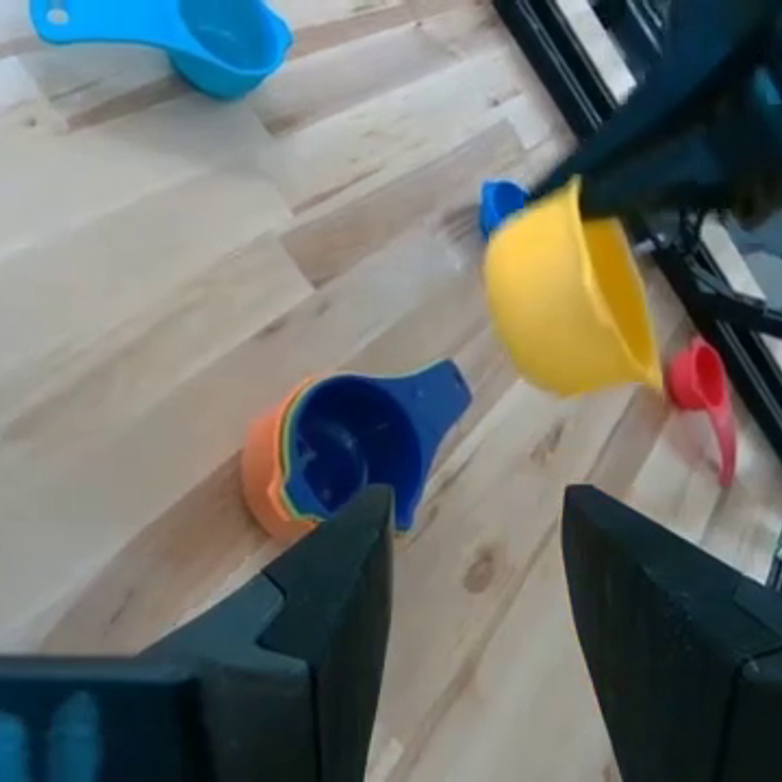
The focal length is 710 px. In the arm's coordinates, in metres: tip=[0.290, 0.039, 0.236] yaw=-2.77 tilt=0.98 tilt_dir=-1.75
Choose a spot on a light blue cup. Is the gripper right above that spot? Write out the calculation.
Light blue cup: pixel (194, 33)
Spot straight below the gripper: (75, 644)
Error right in the image ≈ -0.010 m (measured in the arm's xy plane; from this camera angle, the point appears right of the landing spot)
Error up in the image ≈ 0.322 m
Image right, in the arm's axes = (cos(yaw), sin(yaw)) = (cos(-2.77), sin(-2.77)) = (-0.932, -0.363)
Image up, in the arm's axes = (-sin(yaw), cos(yaw)) = (0.363, -0.932)
Move = error right × image right + error up × image up = -0.010 × (-0.932, -0.363) + 0.322 × (0.363, -0.932) = (0.126, -0.296) m
Target = tip + move = (0.290, 0.039) + (0.126, -0.296) = (0.416, -0.257) m
Length of the move = √(0.126² + (-0.296)²) = 0.322 m
Lined up (within 0.02 m)? 0.322 ≥ 0.02, so no
